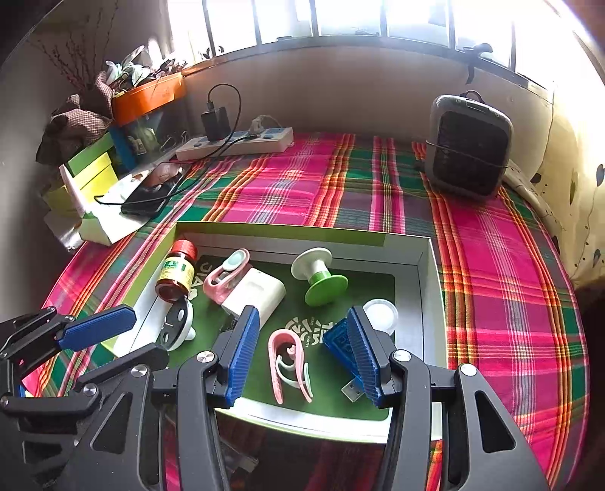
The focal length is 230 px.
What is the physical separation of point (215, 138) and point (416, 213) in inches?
15.74

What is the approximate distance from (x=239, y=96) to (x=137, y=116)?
26.3cm

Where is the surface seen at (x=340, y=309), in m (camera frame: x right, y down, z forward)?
(0.030, 0.042, 0.172)

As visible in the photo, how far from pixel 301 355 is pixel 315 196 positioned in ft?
0.640

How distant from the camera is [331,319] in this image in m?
0.167

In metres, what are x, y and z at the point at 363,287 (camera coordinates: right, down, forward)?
(0.050, 0.027, 0.182)

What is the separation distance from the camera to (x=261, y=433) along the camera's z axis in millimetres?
116

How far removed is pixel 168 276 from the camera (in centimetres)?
16.9

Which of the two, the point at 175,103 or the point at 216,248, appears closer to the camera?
the point at 216,248

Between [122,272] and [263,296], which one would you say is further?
[122,272]

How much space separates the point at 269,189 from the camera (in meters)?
0.288

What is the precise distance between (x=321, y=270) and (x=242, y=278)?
0.230ft

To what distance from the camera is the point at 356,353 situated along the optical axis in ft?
0.311

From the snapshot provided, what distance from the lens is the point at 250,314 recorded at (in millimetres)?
109

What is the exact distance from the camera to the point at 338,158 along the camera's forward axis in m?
0.349

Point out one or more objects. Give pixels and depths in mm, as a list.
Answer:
- translucent blue USB stick (340,340): 141 mm
- pink plastic clip (287,363): 136 mm
- shallow green-lined cardboard tray (424,287): 166 mm

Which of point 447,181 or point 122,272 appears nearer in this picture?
point 122,272

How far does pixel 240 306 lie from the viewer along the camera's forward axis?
6.28 inches
